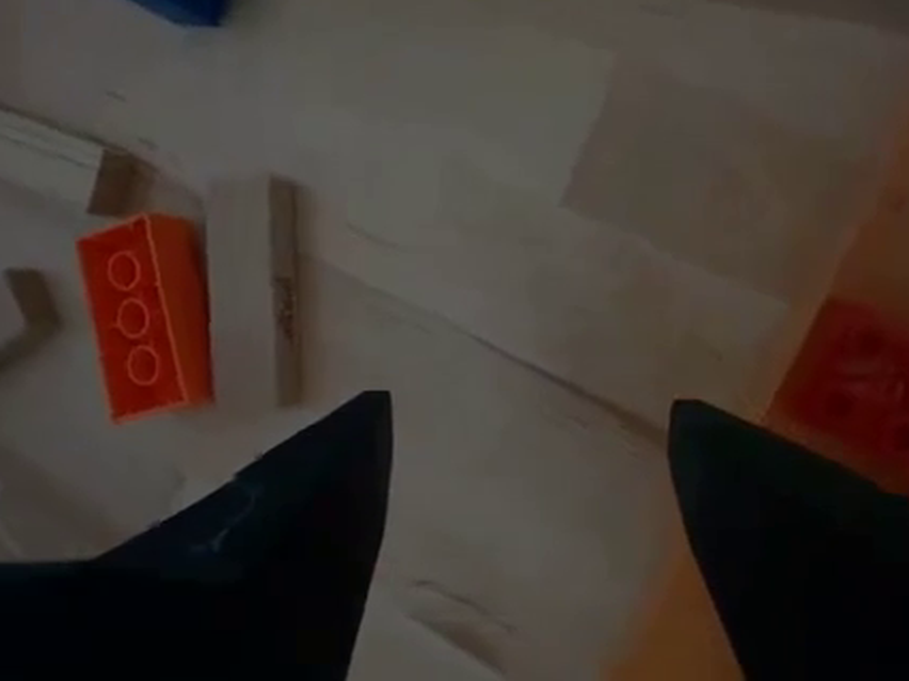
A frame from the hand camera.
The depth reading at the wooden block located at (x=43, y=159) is 24.8 cm.
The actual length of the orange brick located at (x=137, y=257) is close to 6.2 cm.
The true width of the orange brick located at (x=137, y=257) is 3.8 cm.
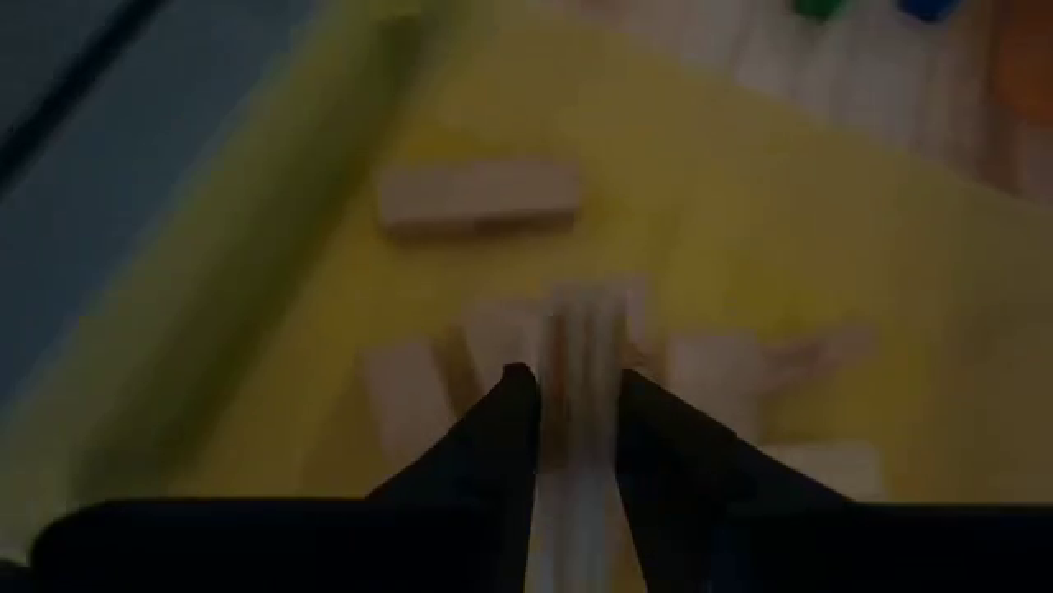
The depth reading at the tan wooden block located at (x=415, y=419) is 16.8 cm.
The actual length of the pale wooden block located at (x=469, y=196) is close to 7.5 cm.
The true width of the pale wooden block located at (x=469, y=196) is 2.6 cm.
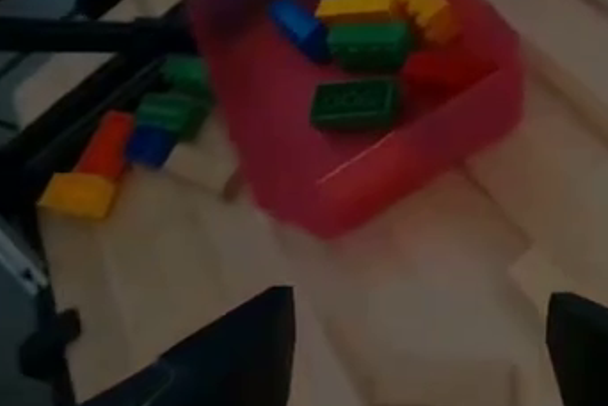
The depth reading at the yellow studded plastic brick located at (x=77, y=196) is 50.0 cm.
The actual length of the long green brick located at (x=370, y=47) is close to 6.3 cm.
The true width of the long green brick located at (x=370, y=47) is 3.3 cm.
